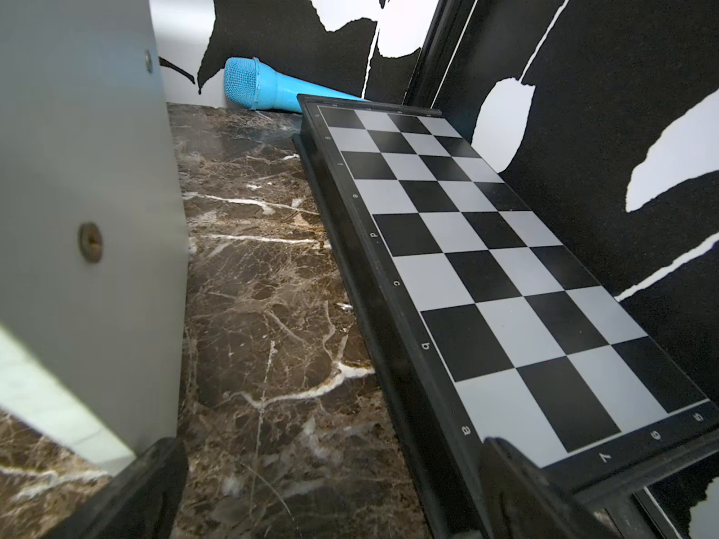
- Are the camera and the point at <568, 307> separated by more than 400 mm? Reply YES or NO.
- NO
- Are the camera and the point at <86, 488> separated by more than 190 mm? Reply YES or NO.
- NO
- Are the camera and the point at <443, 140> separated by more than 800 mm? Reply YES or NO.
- NO
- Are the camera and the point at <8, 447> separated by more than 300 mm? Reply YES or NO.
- NO
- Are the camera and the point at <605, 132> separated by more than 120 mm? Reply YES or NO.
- YES
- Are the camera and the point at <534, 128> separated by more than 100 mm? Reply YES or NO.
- YES
